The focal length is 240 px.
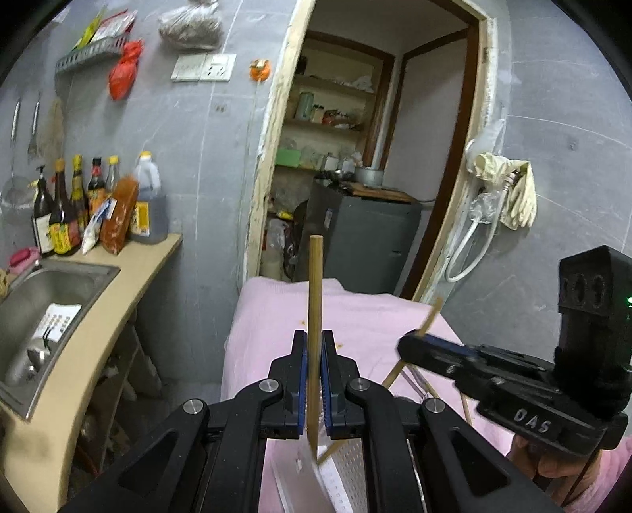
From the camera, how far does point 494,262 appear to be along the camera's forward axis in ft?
2.45

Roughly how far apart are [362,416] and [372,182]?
1.44 metres

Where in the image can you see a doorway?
(364, 177)

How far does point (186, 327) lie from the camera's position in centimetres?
80.3

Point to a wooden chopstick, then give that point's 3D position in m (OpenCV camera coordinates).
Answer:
(315, 300), at (0.000, 0.018, 0.102)

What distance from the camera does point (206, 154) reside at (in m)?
0.59

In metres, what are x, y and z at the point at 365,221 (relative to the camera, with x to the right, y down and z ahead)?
(0.242, -0.174, 1.172)

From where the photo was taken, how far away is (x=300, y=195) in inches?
79.25

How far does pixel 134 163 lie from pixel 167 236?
25.7 centimetres

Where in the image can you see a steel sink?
(41, 300)

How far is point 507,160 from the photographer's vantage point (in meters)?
0.60

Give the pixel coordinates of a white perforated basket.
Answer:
(348, 475)

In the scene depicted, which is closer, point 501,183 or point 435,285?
point 501,183

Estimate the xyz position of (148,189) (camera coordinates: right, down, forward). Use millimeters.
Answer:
(-433, -184, 513)

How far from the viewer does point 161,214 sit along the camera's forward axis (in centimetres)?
56.8

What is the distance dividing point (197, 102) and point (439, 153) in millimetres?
1184

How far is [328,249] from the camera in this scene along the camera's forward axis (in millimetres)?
1200

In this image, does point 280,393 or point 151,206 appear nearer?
point 280,393

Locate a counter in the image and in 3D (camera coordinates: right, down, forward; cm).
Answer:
(130, 285), at (-38.8, 5.1, 40.1)

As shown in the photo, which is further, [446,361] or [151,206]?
[151,206]

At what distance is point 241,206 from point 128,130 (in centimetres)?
44.6

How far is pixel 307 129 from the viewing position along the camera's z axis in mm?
1816
